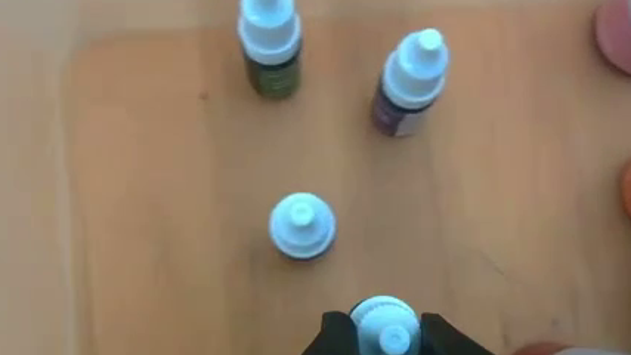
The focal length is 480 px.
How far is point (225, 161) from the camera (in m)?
0.165
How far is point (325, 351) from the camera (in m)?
0.084
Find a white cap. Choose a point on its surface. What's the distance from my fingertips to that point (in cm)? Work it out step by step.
Where the fingertips would meet: pixel (386, 330), depth ≈ 10.9 cm
White cap: pixel (268, 25), depth ≈ 12.8 cm
Forward = object depth - fingertip depth = 12.8 - 10.9 = 1.9 cm
Right of the fingertips ≈ -3.0 cm
Down from the fingertips ≈ -7.8 cm
Distance = sqrt(forward^2 + right^2 + down^2) = sqrt(1.9^2 + (-3.0)^2 + (-7.8)^2) = 8.6 cm
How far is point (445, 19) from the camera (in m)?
0.177
